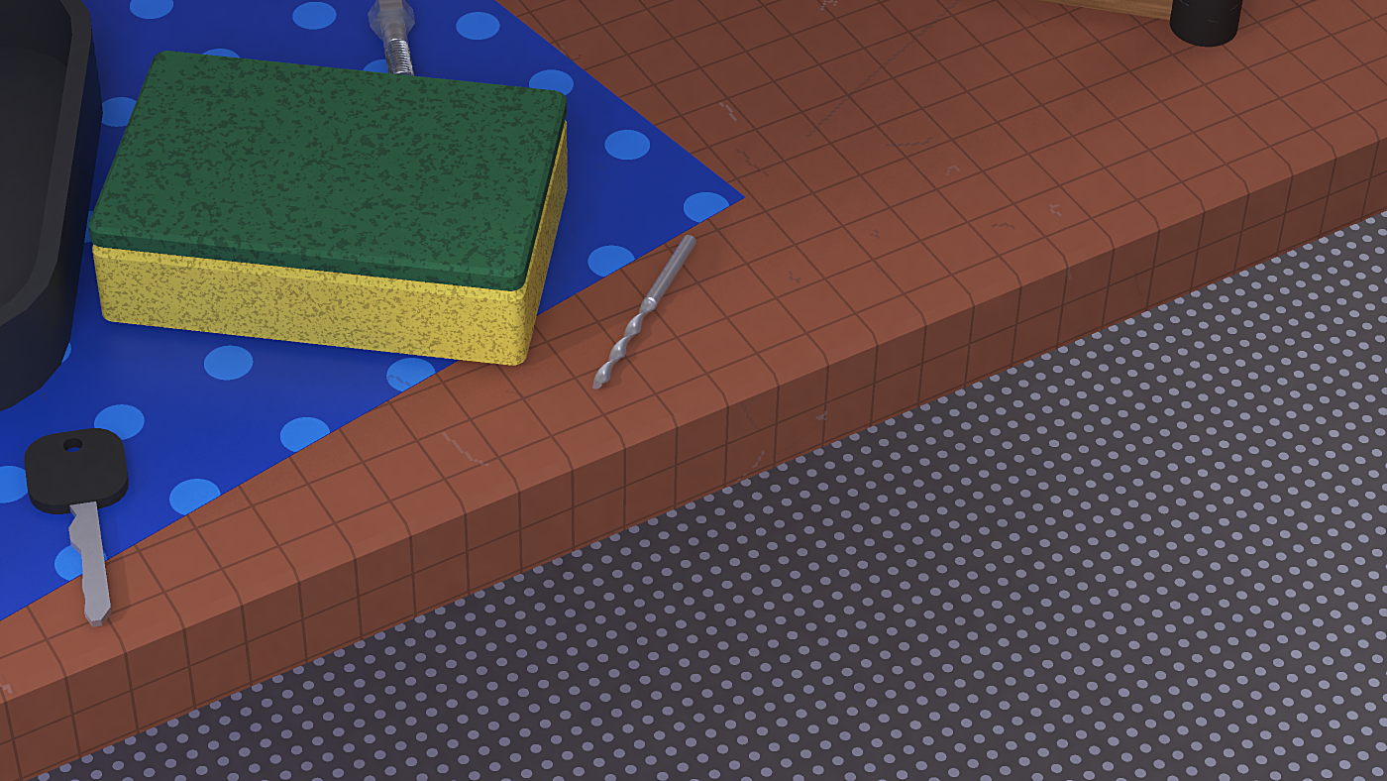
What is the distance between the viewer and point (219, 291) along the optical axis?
2.301ft

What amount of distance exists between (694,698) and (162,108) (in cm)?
84.4

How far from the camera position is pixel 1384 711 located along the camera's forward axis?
1.534 meters

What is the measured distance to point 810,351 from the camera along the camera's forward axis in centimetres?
71.4

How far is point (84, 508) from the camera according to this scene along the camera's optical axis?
2.209 ft

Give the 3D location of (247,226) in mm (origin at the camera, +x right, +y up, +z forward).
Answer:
(-94, 35, 695)

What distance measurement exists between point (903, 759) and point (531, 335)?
0.827 meters

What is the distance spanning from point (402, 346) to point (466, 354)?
1.4 cm

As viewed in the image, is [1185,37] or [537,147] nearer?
[537,147]

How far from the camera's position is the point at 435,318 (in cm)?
69.8

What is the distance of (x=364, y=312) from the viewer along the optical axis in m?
0.700

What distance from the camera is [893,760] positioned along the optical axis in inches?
59.35

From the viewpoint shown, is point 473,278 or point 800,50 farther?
point 800,50

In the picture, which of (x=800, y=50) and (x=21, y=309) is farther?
(x=800, y=50)

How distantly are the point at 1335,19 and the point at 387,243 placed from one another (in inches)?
9.90

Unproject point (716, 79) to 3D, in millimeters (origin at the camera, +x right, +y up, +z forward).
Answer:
(6, 74, 777)

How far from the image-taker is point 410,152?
0.712 m
